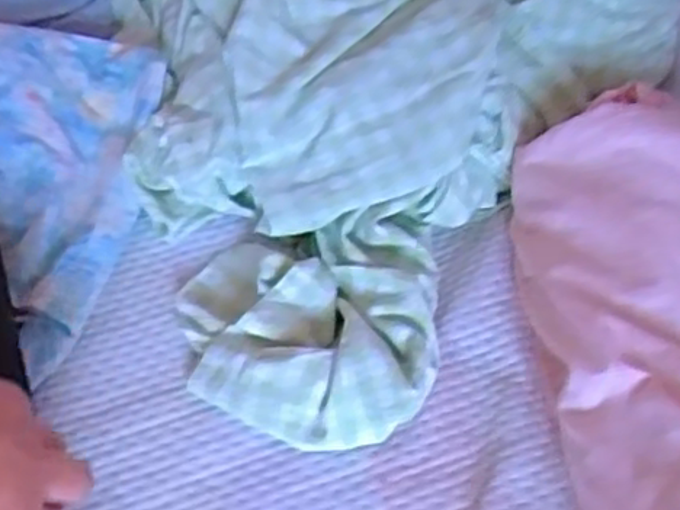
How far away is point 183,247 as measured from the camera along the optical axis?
0.671 meters

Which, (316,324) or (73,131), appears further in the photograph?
(73,131)

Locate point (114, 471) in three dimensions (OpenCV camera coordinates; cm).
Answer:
(-13.7, 13.1, 56.2)

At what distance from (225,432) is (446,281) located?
19.0 centimetres

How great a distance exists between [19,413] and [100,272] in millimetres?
199

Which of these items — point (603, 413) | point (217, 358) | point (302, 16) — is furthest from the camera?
point (302, 16)

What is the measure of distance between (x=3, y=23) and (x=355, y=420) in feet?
1.339

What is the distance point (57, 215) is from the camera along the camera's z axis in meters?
0.643

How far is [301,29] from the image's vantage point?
2.175 feet

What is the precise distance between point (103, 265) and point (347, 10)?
0.250m

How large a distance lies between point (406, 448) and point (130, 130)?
0.305 m

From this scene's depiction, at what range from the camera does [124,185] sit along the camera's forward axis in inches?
26.15

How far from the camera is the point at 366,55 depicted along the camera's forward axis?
0.646m

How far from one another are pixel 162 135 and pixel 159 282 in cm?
10.6

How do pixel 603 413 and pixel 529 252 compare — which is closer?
pixel 603 413

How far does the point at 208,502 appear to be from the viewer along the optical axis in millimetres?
555

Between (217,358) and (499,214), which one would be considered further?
(499,214)

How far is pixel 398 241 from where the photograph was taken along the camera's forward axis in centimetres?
63.8

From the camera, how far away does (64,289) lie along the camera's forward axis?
0.603 m

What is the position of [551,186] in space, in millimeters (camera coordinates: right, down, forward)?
(140, -45, 628)

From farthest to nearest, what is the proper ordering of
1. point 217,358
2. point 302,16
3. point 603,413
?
1. point 302,16
2. point 217,358
3. point 603,413

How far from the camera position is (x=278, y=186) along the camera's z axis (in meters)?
0.632

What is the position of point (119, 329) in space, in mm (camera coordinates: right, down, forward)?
(-149, 50, 627)
